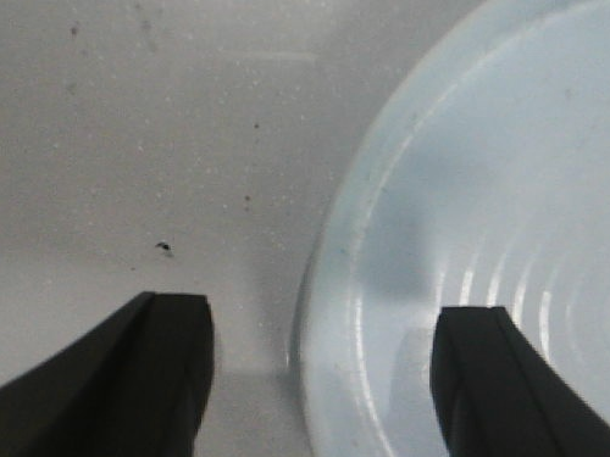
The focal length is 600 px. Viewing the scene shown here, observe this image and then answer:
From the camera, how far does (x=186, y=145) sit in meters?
0.140

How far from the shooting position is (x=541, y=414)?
8.2 cm

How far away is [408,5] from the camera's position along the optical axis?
0.136 meters

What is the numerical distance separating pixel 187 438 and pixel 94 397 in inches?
0.70

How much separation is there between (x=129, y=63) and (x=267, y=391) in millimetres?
86

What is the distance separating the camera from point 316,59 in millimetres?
137

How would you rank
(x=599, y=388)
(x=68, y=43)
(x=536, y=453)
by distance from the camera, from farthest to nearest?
(x=599, y=388) > (x=68, y=43) > (x=536, y=453)

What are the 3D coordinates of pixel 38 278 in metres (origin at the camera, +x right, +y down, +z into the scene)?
(-0.063, 0.012, 0.146)

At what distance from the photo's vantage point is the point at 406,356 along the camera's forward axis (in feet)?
0.505

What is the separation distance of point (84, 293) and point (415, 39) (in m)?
0.099

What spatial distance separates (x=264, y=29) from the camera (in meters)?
0.136

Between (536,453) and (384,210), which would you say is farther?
(384,210)

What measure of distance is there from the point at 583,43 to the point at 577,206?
0.130 ft

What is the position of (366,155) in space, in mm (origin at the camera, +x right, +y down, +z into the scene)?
(15, -18, 142)

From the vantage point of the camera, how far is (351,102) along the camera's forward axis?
140 millimetres

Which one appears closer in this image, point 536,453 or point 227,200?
point 536,453

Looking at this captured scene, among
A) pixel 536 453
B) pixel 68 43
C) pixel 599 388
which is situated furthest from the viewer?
pixel 599 388

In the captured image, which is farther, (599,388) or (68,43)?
(599,388)

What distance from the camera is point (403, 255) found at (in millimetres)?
148

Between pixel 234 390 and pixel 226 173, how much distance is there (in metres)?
0.055

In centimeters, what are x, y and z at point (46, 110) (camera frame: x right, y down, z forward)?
(-5.8, -2.7, 13.8)

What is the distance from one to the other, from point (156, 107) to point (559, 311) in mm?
112

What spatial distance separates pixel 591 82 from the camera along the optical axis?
141 mm
